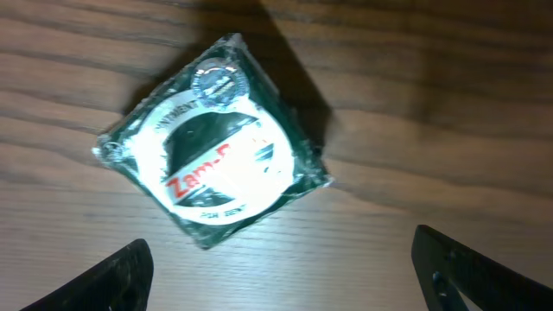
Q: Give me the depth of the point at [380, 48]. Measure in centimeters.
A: approximately 10.4 cm
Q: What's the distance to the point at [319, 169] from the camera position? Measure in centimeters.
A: approximately 10.2 cm
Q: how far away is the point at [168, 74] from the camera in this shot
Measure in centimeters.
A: approximately 10.8 cm
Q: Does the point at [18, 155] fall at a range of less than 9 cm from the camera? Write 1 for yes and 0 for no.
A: 0
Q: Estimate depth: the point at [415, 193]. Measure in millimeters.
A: approximately 136 mm
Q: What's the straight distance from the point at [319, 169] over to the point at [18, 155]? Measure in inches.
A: approximately 5.3 in
